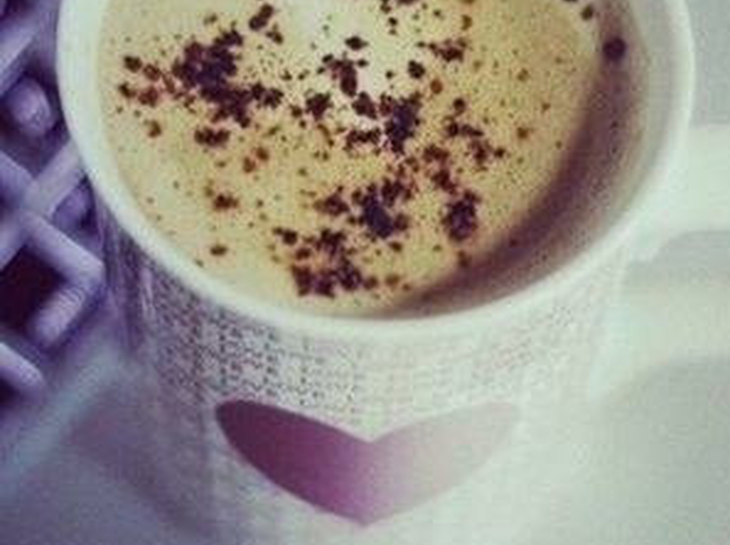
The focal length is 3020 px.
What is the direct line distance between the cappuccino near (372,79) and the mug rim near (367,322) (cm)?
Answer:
5.4
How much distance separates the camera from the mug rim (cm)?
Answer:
37.0
